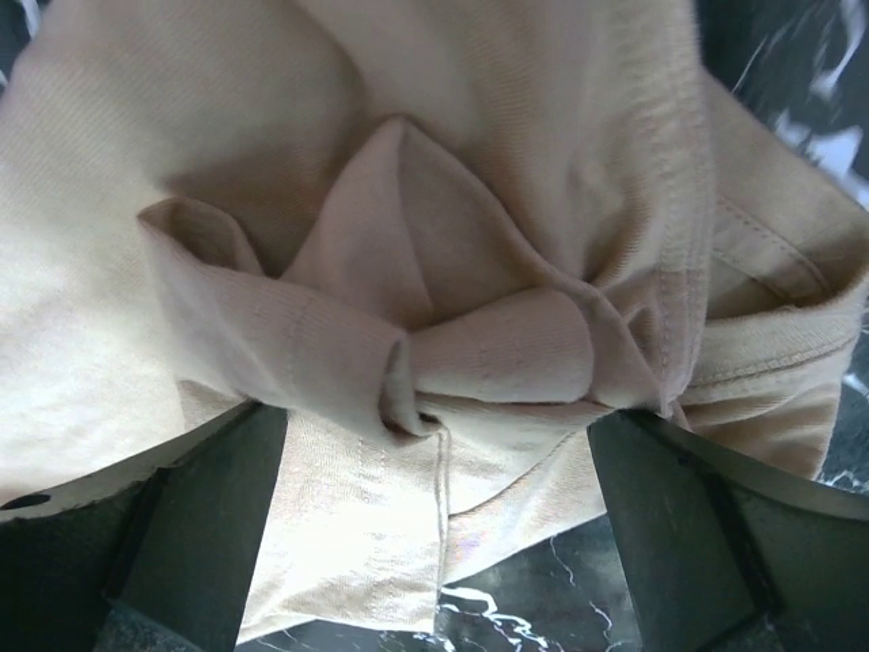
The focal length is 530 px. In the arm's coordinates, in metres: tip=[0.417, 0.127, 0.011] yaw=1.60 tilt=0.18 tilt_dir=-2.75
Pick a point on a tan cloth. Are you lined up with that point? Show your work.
Tan cloth: pixel (493, 218)
Going straight down, the gripper lands at: (433, 401)
Error right in the image: about 0.014 m
Error up in the image: about 0.061 m
Image right, in the arm's axes = (cos(yaw), sin(yaw)) = (cos(1.60), sin(1.60)) = (-0.029, 1.000)
Image up, in the arm's axes = (-sin(yaw), cos(yaw)) = (-1.000, -0.029)
Move = error right * image right + error up * image up = 0.014 * (-0.029, 1.000) + 0.061 * (-1.000, -0.029) = (-0.061, 0.012) m
Target = tip + move = (0.417, 0.127) + (-0.061, 0.012) = (0.356, 0.139) m
Length of the move = sqrt((-0.061)^2 + 0.012^2) = 0.062 m
Lined up (within 0.02 m)? 0.062 >= 0.02, so no
